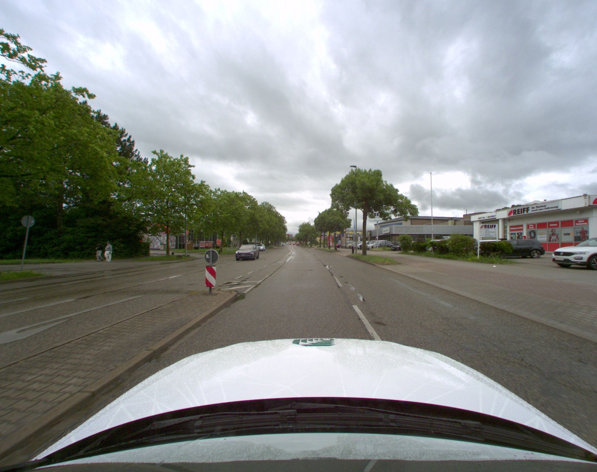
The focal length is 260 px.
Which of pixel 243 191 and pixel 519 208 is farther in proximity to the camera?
pixel 243 191

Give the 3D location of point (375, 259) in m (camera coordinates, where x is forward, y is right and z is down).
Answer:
(19.13, 5.89, 1.75)

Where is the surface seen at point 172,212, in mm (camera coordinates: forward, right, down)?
(29879, -14199, -2597)

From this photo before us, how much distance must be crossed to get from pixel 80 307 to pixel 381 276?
34.8 feet

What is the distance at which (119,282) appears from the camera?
11851mm

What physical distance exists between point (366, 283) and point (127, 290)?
884 centimetres

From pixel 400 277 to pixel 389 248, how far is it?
3181 cm

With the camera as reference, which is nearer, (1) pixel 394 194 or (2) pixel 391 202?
(1) pixel 394 194

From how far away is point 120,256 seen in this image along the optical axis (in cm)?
2734

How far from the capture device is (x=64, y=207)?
27.7 meters

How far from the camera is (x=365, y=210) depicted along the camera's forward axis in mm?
23674

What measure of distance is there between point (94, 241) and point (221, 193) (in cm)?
1896

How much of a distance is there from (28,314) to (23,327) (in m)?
1.54

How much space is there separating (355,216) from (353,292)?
2221 cm

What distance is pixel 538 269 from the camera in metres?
11.3

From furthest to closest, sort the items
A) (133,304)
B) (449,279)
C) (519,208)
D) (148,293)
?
1. (519,208)
2. (449,279)
3. (148,293)
4. (133,304)

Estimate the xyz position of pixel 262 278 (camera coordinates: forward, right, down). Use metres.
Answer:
(11.98, -1.65, 1.97)

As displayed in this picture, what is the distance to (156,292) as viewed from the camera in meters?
9.04

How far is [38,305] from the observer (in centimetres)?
739

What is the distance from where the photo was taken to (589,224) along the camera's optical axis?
19.6 metres

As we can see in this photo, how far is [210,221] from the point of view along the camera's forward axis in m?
39.5

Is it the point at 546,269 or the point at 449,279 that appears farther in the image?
the point at 546,269

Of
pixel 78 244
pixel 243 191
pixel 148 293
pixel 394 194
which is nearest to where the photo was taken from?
pixel 148 293
